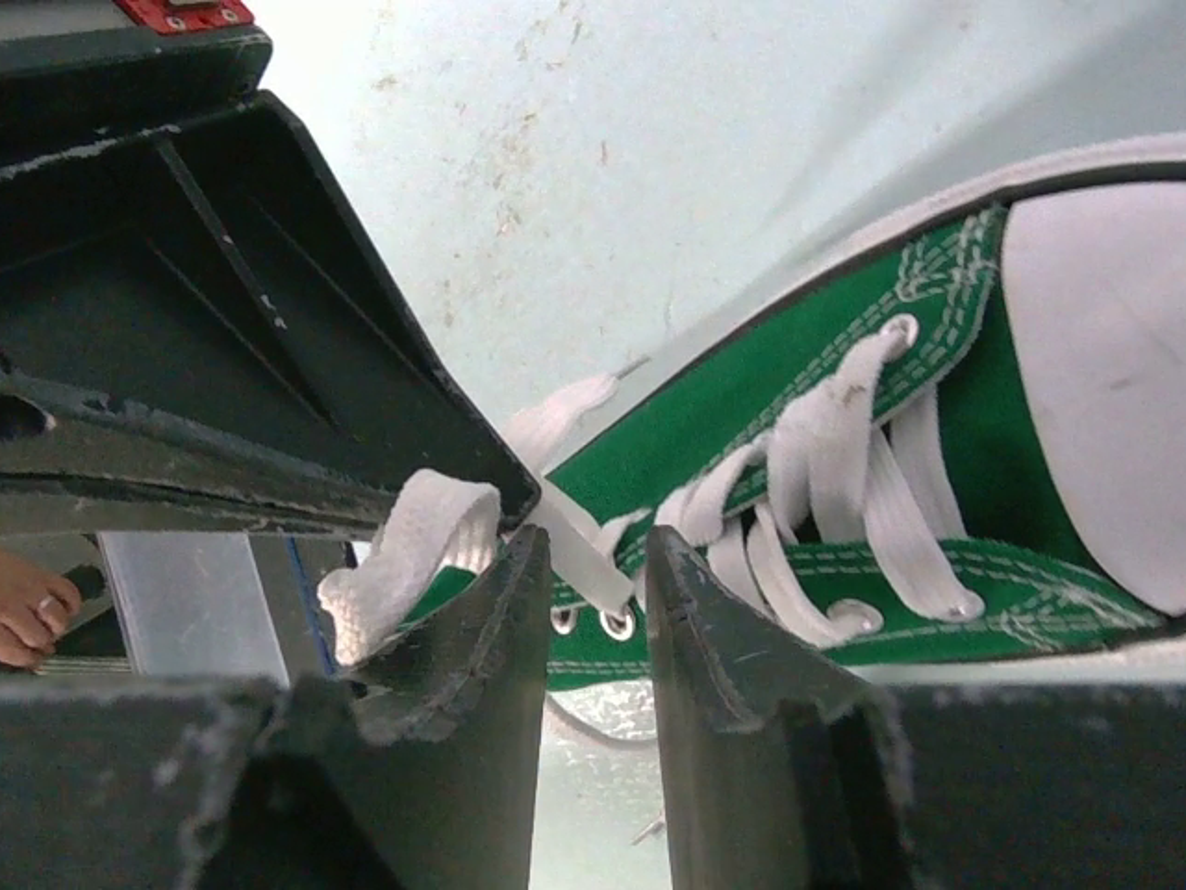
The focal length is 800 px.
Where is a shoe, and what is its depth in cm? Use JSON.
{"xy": [1014, 453], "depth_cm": 12.9}
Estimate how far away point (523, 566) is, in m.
0.122
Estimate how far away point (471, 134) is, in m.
0.288
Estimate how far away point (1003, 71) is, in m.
0.161
